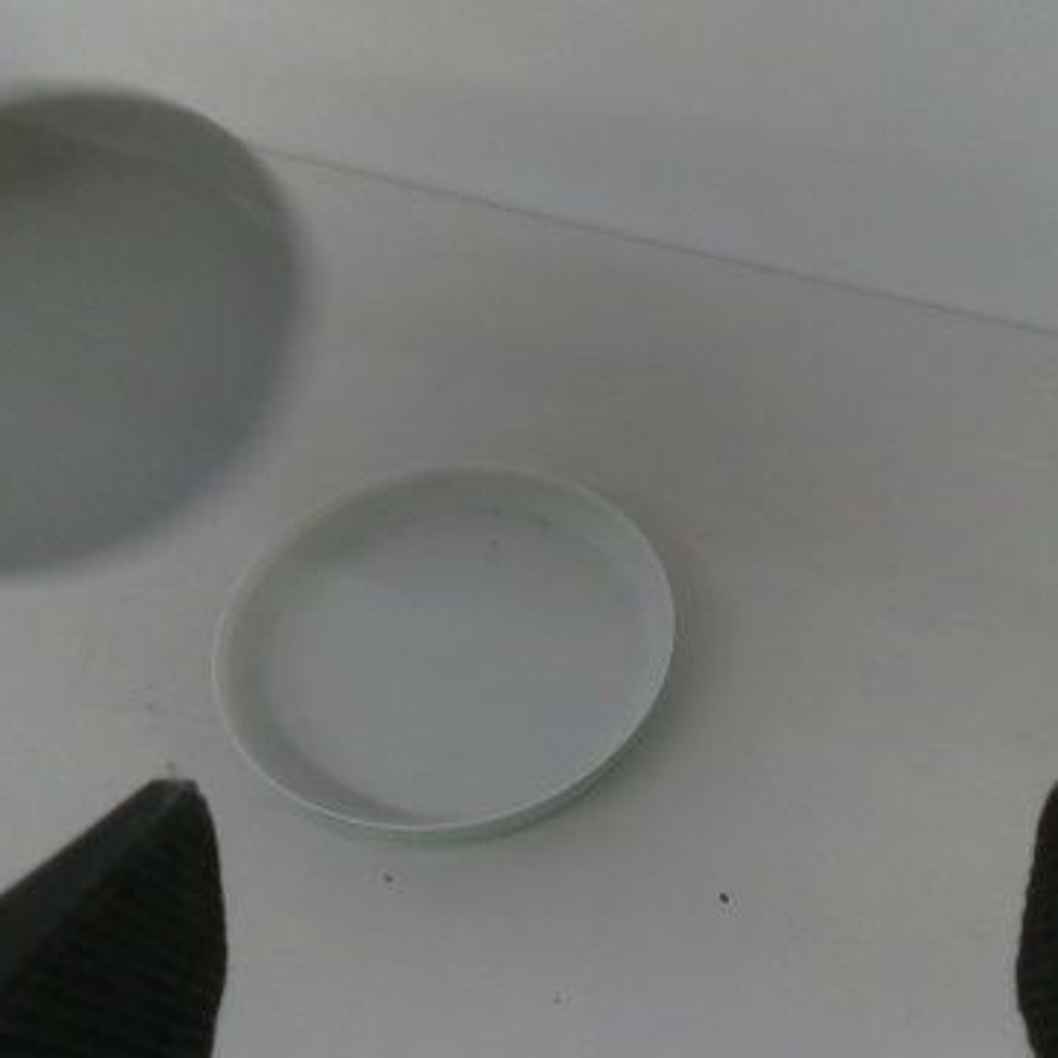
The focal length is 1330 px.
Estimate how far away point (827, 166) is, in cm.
65.2
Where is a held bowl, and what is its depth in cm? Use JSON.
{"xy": [10, 327], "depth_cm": 43.1}
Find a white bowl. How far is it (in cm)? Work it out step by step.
Location: (451, 648)
Edges: (225, 711), (672, 599)
Apparent size = sqrt((672 - 225)^2 + (711 - 599)^2) = 461 px
Actual size ≈ 18.5 cm
Depth = focal length * actual size / apparent size = 1330 * 18.5 / 461 = 53.4 cm
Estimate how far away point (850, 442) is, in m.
0.62
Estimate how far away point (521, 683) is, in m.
0.54
